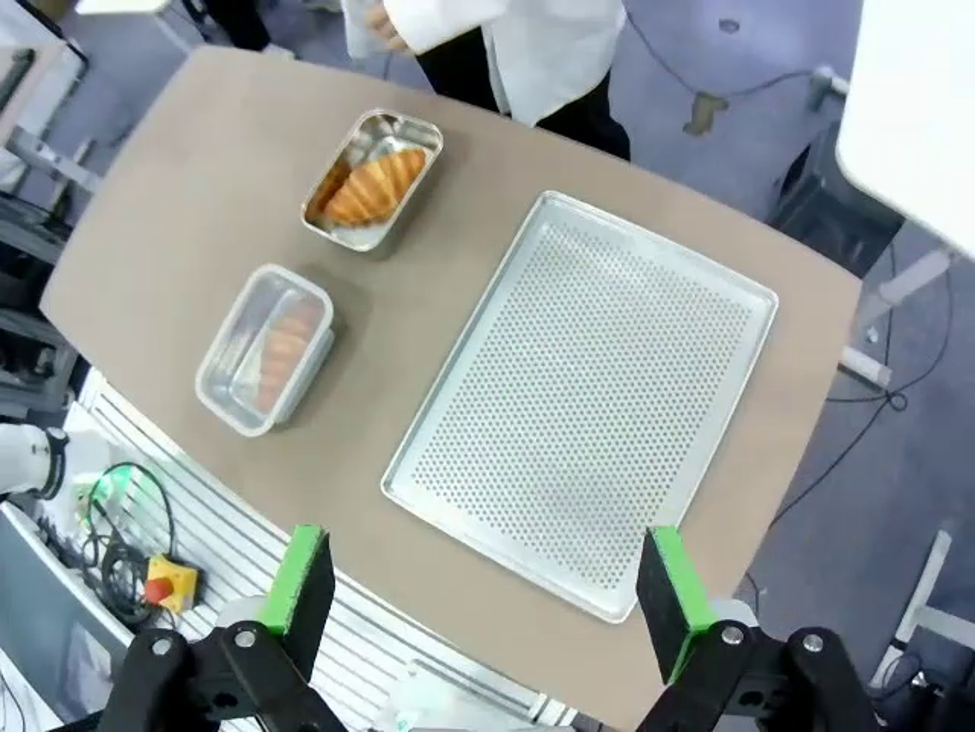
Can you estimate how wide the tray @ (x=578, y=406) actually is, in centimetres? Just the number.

31

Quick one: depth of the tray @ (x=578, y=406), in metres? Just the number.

0.60

